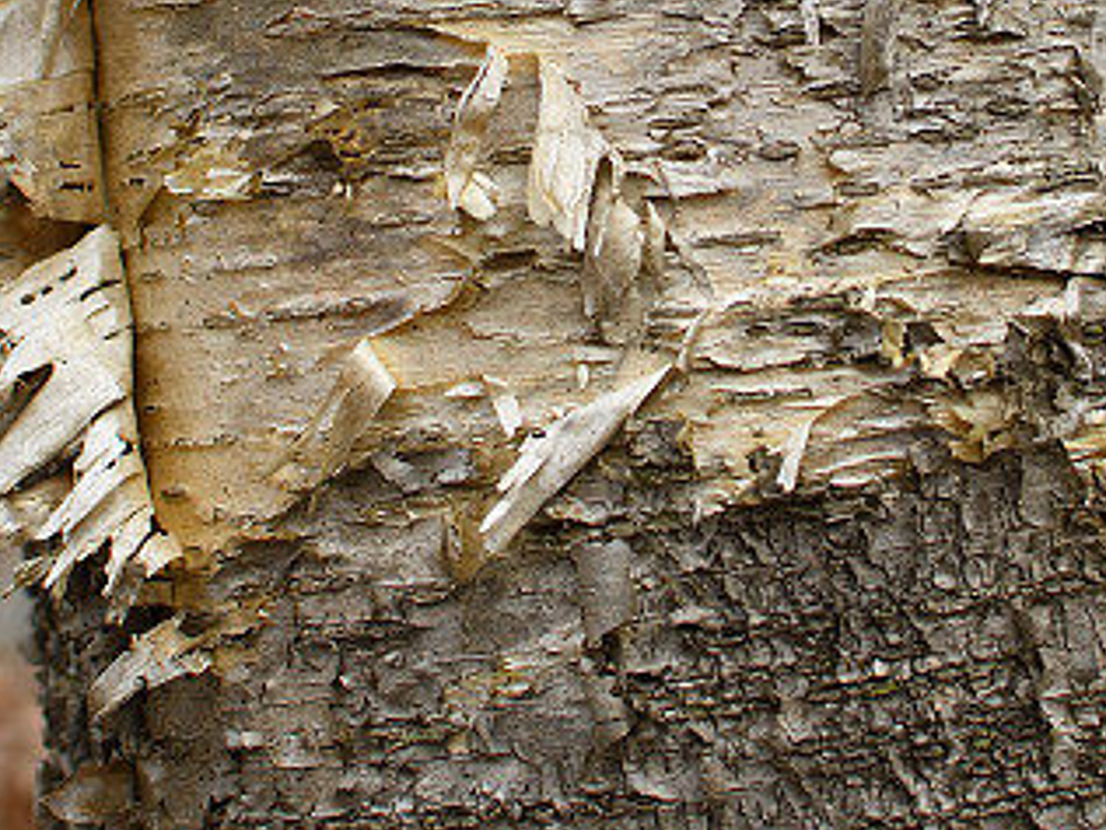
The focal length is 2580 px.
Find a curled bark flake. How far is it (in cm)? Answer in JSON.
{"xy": [40, 432], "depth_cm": 54.8}
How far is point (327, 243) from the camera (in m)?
0.53
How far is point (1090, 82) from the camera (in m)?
0.53
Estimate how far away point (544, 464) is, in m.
0.51
